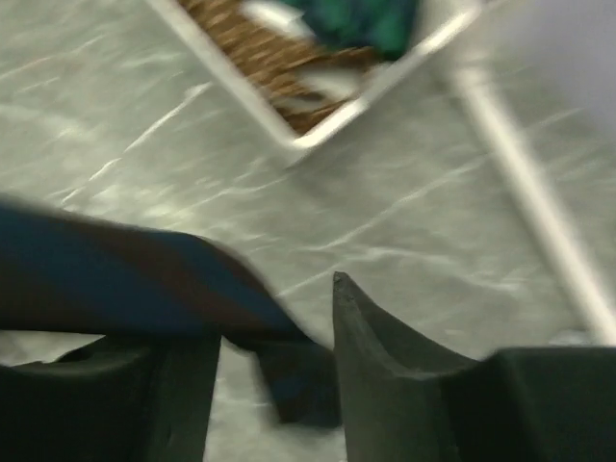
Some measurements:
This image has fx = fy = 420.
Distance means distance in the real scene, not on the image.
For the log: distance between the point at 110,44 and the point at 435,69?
331 mm
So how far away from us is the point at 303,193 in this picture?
402 mm
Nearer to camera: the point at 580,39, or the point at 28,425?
The point at 28,425
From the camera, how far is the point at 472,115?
432 mm
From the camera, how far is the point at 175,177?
389 mm
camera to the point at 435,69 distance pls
437 mm
